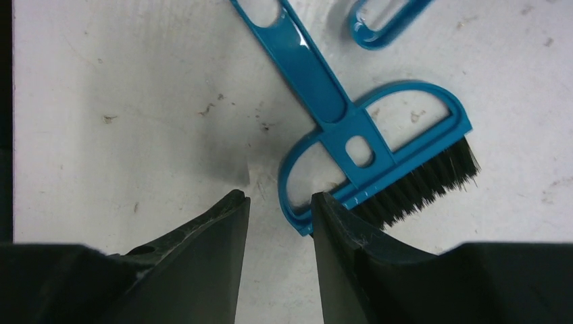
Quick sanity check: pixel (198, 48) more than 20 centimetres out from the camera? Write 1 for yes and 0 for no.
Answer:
0
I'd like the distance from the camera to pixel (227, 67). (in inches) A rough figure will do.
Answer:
5 inches.
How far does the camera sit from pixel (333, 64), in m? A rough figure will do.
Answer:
0.13 metres.
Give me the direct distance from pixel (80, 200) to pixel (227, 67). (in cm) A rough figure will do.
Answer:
10 centimetres.
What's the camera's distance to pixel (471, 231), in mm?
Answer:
198 millimetres.
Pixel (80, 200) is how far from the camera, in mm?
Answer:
150 millimetres.
